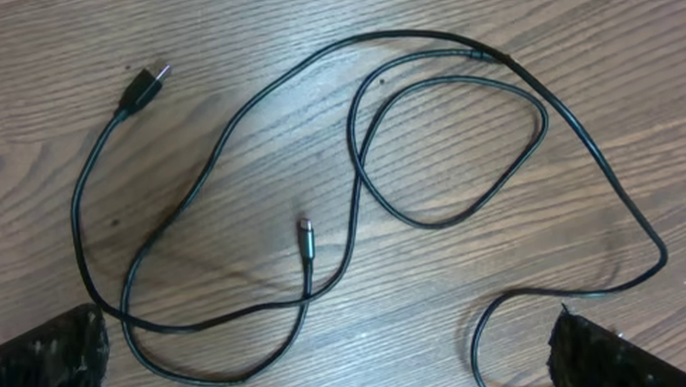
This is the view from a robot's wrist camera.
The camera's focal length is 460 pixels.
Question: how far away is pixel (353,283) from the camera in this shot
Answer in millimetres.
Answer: 349

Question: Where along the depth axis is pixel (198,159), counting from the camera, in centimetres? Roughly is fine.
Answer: 32

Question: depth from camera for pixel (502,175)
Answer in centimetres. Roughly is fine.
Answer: 36

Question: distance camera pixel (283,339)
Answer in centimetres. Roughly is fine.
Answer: 35

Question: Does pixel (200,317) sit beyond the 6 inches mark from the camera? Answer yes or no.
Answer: Yes.

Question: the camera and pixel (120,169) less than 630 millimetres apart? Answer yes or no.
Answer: Yes.

